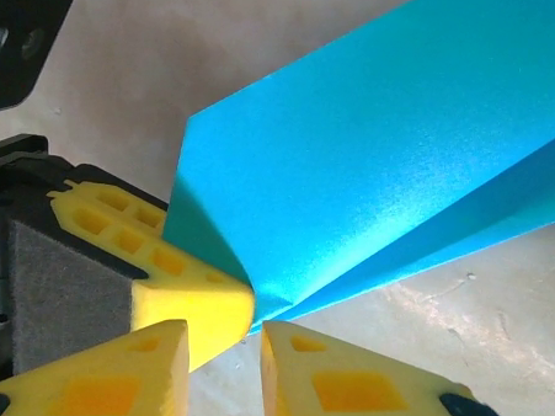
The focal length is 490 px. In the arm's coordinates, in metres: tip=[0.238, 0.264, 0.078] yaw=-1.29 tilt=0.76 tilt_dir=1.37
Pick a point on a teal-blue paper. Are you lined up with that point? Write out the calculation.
Teal-blue paper: at (388, 144)
Spot straight below the gripper: (331, 280)
Gap right in the picture: about 0.015 m
Gap up in the picture: about 0.036 m
Picture right, in the arm's axes = (cos(yaw), sin(yaw)) = (cos(-1.29), sin(-1.29)) = (0.277, -0.961)
Picture up, in the arm's axes = (-sin(yaw), cos(yaw)) = (0.961, 0.277)
Move = gap right * picture right + gap up * picture up = 0.015 * (0.277, -0.961) + 0.036 * (0.961, 0.277) = (0.039, -0.004) m
Goal = tip + move = (0.238, 0.264) + (0.039, -0.004) = (0.277, 0.260) m
Distance to move = sqrt(0.039^2 + (-0.004)^2) = 0.039 m
Lined up (within 0.02 m)? 0.039 >= 0.02, so no
